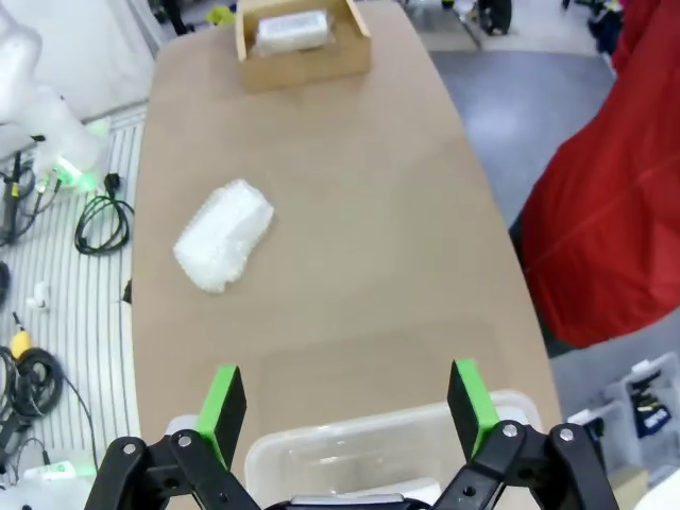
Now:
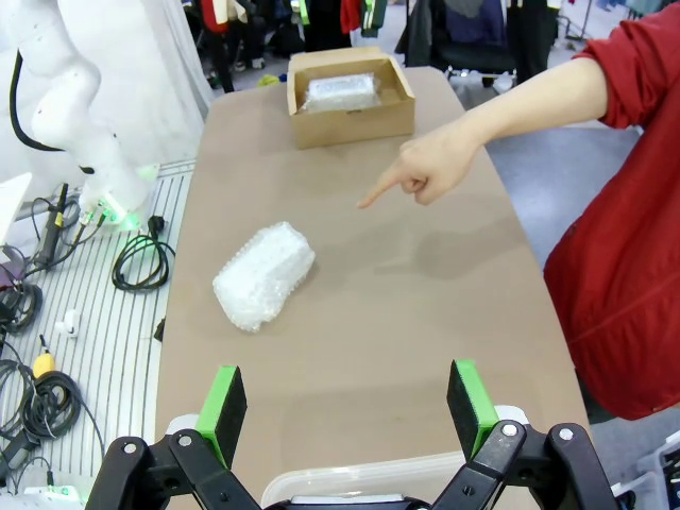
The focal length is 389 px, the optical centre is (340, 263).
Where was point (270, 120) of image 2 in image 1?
[220, 64]
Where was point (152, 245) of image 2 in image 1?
[110, 205]
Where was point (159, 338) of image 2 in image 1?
[128, 300]
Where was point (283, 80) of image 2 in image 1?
[233, 11]
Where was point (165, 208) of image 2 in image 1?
[119, 164]
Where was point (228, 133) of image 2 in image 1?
[178, 81]
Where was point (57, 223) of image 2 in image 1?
[14, 194]
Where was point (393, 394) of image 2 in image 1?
[360, 346]
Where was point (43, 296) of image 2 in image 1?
[10, 272]
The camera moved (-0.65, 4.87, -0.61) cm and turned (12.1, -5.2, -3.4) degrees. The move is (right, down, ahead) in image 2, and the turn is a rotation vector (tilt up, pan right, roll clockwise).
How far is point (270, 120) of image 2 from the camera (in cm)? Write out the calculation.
In image 1: (220, 64)
Lens distortion: too large to triangulate
Depth ≈ 83.3 cm
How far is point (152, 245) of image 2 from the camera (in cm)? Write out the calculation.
In image 1: (110, 205)
Lens distortion: too large to triangulate
Depth ≈ 83.2 cm
